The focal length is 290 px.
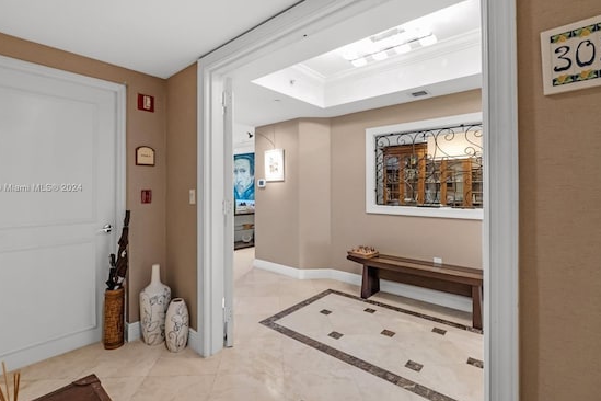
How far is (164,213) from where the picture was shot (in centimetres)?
268

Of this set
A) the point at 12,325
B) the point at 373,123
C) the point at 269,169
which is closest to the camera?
the point at 12,325

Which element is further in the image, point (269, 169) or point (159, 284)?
point (269, 169)

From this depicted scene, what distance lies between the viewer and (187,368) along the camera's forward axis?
2.13 meters

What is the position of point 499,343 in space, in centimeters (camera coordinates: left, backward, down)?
(-69, -104, 49)

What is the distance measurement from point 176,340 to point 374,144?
3103mm

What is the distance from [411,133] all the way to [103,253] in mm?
3492

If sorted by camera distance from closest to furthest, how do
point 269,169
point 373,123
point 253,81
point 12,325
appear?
1. point 12,325
2. point 253,81
3. point 373,123
4. point 269,169

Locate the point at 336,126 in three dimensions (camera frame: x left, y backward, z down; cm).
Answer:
(-51, -412, -108)

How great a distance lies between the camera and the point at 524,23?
0.97 m

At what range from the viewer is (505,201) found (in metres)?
1.01

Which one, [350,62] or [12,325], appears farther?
[350,62]

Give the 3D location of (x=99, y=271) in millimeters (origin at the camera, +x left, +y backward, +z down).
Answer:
(1722, -2429, 597)

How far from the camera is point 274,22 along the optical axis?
67.9 inches

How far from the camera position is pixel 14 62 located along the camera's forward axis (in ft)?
6.31

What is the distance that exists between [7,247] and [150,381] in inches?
54.5

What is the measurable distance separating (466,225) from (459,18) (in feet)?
6.61

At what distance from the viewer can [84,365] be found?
6.98ft

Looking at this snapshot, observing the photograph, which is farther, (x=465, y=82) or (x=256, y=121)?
(x=256, y=121)

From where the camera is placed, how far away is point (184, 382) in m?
1.97

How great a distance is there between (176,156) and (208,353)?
5.43ft

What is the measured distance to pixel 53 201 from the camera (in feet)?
7.09

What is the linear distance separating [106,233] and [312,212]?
8.41 ft
